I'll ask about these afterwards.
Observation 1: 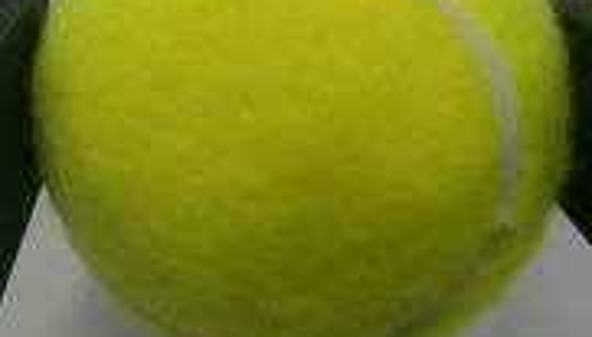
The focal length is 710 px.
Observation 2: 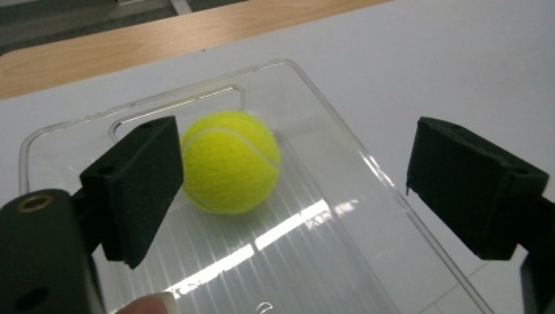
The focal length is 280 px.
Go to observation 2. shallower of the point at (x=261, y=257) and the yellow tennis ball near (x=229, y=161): the yellow tennis ball near (x=229, y=161)
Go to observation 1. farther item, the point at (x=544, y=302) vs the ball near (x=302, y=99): the point at (x=544, y=302)
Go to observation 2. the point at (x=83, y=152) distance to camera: 22.0 centimeters
